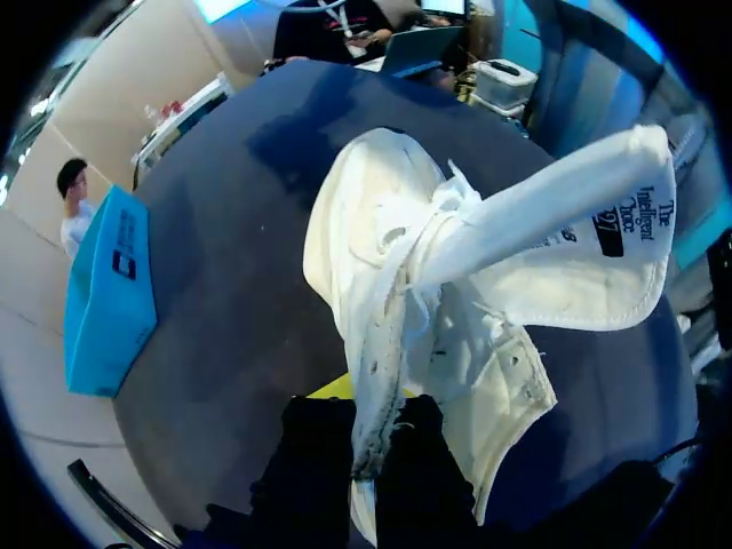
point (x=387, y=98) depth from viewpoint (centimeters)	35
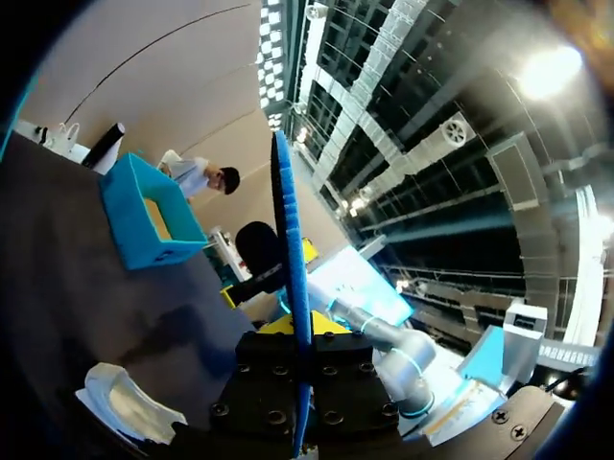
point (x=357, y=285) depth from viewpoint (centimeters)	198
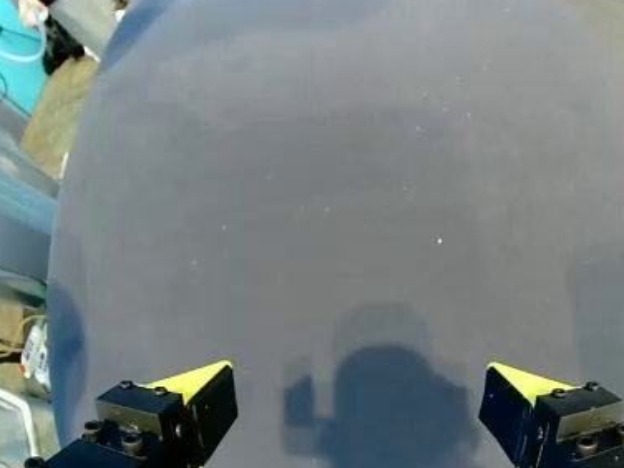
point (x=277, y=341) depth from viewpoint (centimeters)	24
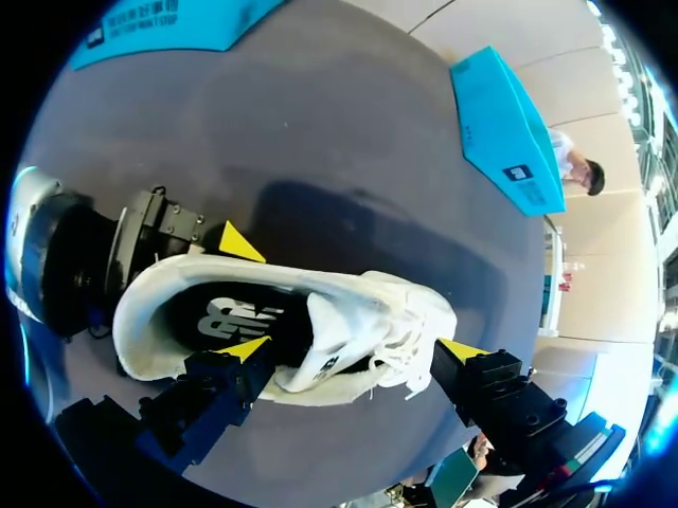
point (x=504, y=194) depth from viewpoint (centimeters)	42
